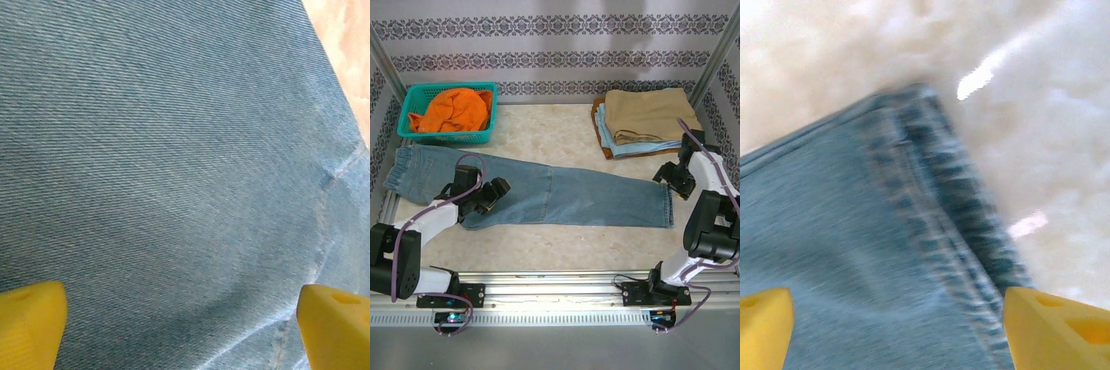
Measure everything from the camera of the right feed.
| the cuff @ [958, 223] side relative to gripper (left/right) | Right |
